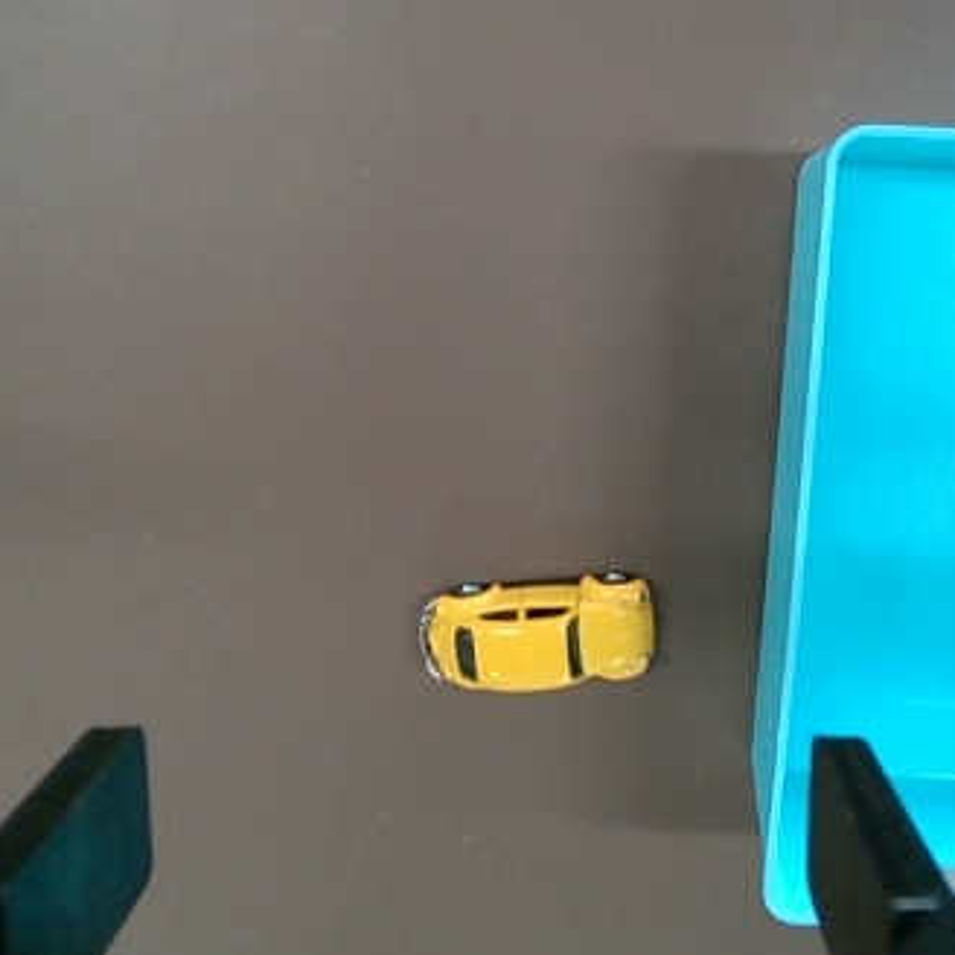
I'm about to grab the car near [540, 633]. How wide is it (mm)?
Roughly 50 mm
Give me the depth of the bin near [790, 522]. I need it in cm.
Roughly 44.0 cm
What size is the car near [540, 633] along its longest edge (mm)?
Roughly 108 mm
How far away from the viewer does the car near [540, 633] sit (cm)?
Roughly 50.6 cm
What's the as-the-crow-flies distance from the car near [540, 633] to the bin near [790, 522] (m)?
Roughly 0.133 m
